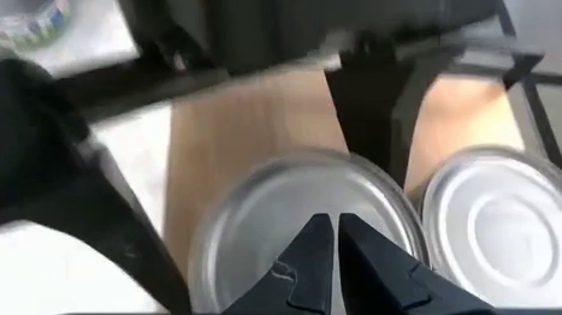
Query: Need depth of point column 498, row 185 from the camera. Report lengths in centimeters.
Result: It's 17.9 centimeters away.
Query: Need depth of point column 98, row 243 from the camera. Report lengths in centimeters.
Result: It's 11.5 centimeters away.
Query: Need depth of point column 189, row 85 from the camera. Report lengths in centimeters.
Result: It's 11.8 centimeters away.
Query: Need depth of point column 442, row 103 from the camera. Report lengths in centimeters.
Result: It's 23.1 centimeters away.
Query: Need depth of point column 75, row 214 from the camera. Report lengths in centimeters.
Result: It's 10.4 centimeters away.
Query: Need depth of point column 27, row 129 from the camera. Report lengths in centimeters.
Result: It's 9.2 centimeters away.
